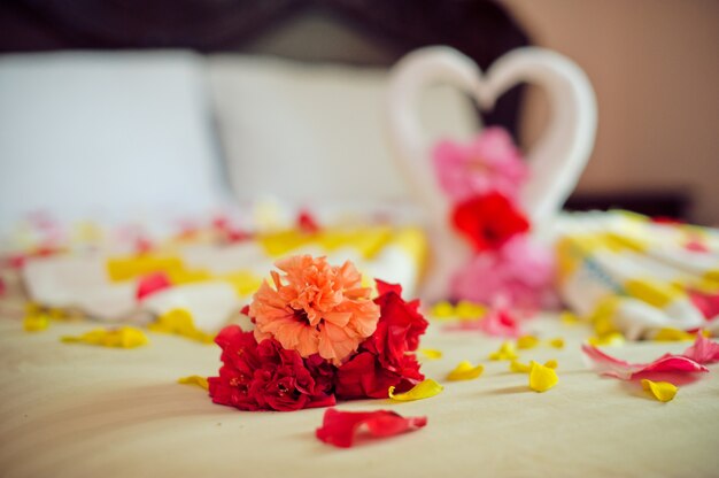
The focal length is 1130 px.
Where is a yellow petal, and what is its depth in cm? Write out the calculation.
Position in the image: (111, 338)
Edges: (62, 338), (146, 337)
Span in the image = √((146 − 62)² + (338 − 337)²) = 84 px
Actual span ≈ 5.6 cm
Depth = focal length × actual span / span in the image = 1130 × 5.6 / 84 = 75.3 cm
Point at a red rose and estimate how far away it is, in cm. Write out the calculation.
Position in the image: (267, 376)
Edges: (223, 362), (333, 395)
Span in the image = √((333 − 223)² + (395 − 362)²) = 115 px
Actual span ≈ 6.2 cm
Depth = focal length × actual span / span in the image = 1130 × 6.2 / 115 = 60.9 cm
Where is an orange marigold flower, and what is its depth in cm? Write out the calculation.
Position in the image: (315, 308)
Edges: (253, 298), (378, 318)
Span in the image = √((378 − 253)² + (318 − 298)²) = 127 px
Actual span ≈ 6.8 cm
Depth = focal length × actual span / span in the image = 1130 × 6.8 / 127 = 60.5 cm
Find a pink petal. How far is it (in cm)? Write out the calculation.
Position in the image: (640, 368)
Edges: (582, 351), (708, 369)
Span in the image = √((708 − 582)² + (369 − 351)²) = 127 px
Actual span ≈ 7.1 cm
Depth = focal length × actual span / span in the image = 1130 × 7.1 / 127 = 63.2 cm
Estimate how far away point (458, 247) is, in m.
1.075
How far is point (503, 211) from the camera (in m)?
1.037
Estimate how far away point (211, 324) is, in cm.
81.3
